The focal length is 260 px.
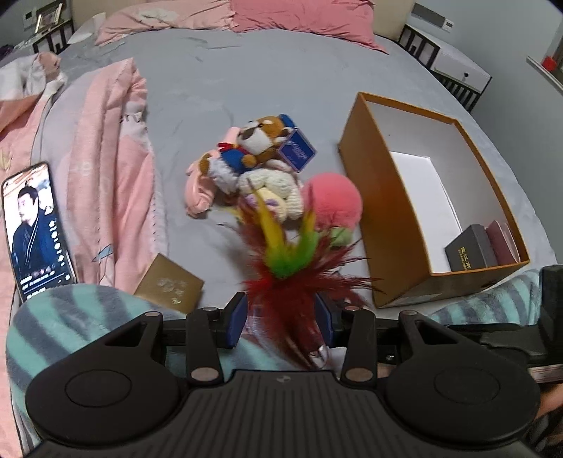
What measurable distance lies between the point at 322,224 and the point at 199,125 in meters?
0.294

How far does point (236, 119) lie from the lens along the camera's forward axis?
1.458ft

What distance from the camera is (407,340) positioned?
74 mm

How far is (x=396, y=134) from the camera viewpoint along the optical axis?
0.421 m

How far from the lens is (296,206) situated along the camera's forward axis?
0.304 m

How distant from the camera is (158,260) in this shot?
0.235 metres

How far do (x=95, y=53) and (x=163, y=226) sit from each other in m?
0.917

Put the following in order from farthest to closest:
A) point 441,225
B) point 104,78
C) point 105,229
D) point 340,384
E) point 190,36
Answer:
point 190,36, point 441,225, point 104,78, point 105,229, point 340,384

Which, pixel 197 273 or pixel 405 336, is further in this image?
pixel 197 273

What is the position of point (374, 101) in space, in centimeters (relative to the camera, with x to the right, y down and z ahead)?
(14.6, -21.1, 35.9)

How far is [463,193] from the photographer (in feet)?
1.235

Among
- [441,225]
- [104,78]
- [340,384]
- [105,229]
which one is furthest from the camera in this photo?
[441,225]

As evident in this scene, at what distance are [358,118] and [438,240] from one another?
8.91 inches

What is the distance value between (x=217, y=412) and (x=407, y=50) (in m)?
1.666

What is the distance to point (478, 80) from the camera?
0.967 m

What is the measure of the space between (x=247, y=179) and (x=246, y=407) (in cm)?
25.9

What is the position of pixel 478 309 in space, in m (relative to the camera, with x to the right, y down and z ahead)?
(0.236, 0.089, 0.240)

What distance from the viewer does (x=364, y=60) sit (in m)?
0.746

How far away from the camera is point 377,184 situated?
1.005ft

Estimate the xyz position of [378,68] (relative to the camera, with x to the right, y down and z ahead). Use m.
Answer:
(0.333, -0.572, 0.725)

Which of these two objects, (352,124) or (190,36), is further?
(190,36)

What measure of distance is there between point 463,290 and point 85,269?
443mm

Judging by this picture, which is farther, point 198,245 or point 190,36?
point 190,36
